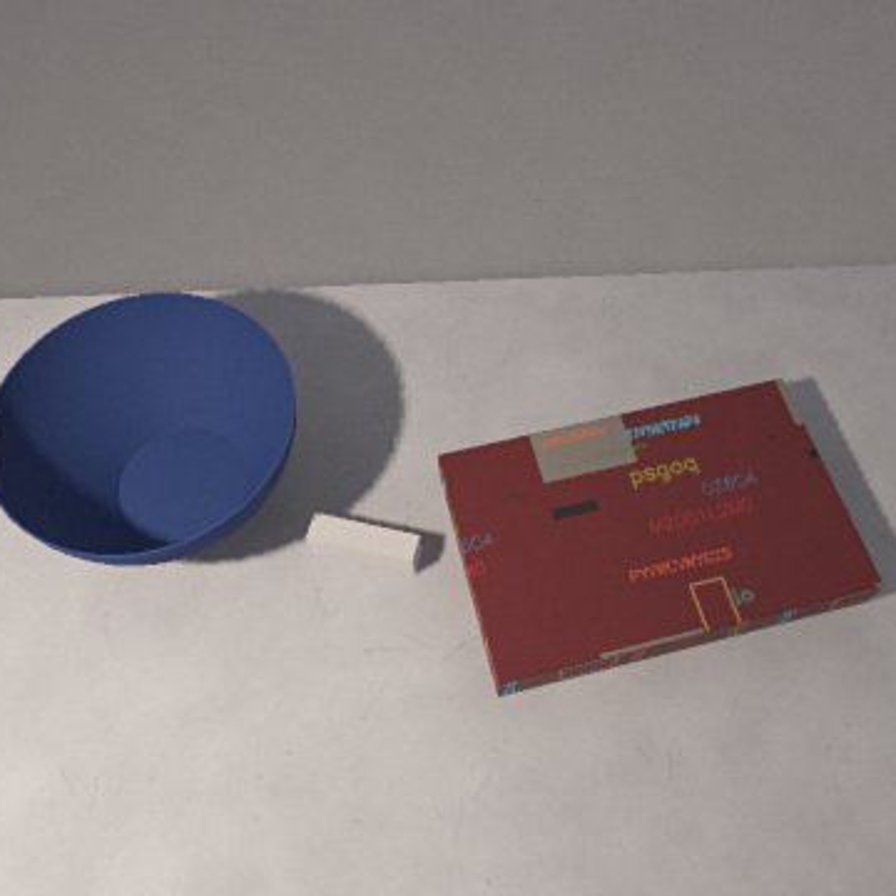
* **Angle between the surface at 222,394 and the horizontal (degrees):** 53
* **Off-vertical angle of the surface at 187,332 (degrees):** 22
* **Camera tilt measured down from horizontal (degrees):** 61
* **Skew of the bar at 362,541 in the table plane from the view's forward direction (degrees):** 72
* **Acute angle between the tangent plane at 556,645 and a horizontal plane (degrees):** 0
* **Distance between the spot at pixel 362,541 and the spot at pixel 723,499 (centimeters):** 22.3
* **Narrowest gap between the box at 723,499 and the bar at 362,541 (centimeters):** 2.3
